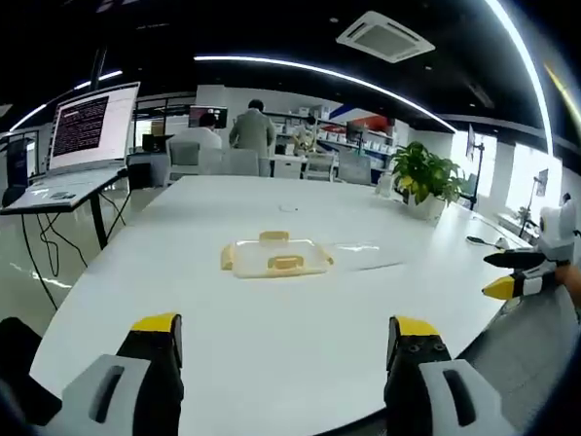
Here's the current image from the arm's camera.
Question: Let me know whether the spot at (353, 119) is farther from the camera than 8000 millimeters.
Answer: Nope

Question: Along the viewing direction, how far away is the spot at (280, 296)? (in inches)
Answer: 11.4 inches

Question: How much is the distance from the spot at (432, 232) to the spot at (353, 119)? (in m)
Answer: 6.667 meters

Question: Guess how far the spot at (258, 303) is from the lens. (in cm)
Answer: 26.9 centimeters

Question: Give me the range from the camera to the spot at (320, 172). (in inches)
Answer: 133.7 inches

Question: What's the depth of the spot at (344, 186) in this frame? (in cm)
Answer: 125.8 centimeters

